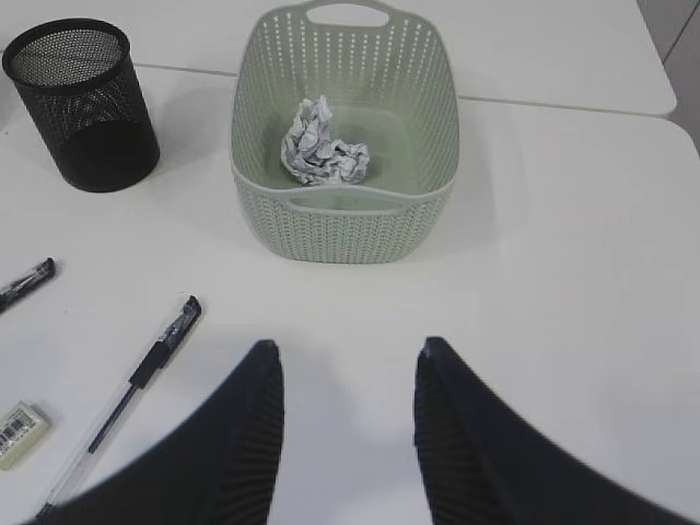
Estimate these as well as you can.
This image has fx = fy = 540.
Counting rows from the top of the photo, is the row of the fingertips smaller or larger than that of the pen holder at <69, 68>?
larger
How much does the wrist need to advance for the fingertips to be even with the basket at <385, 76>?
40.1 centimetres
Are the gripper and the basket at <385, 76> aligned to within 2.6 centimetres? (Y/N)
N
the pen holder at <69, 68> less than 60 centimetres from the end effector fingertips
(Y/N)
Y
